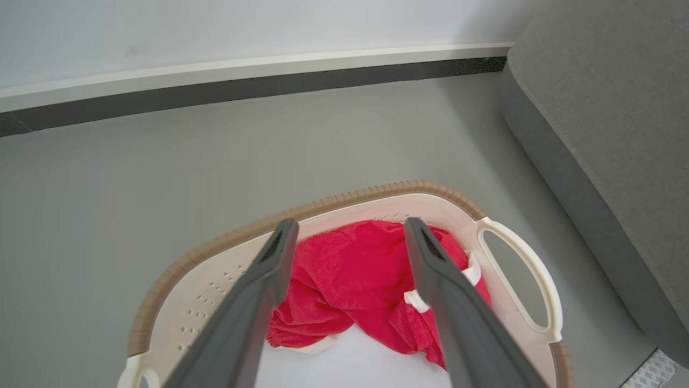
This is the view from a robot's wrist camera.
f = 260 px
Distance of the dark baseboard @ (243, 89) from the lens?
~425 millimetres
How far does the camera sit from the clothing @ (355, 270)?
~244 millimetres
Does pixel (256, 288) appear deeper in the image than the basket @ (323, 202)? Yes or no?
no
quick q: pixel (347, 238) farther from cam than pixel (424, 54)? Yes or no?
no
